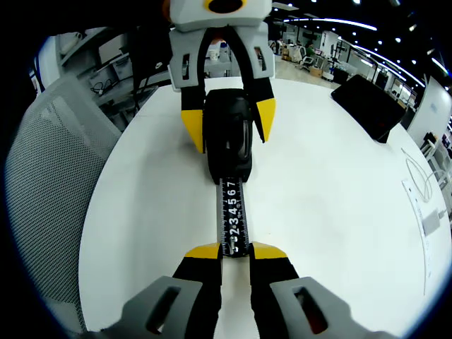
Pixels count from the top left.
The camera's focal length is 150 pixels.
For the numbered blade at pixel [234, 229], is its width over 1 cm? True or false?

True

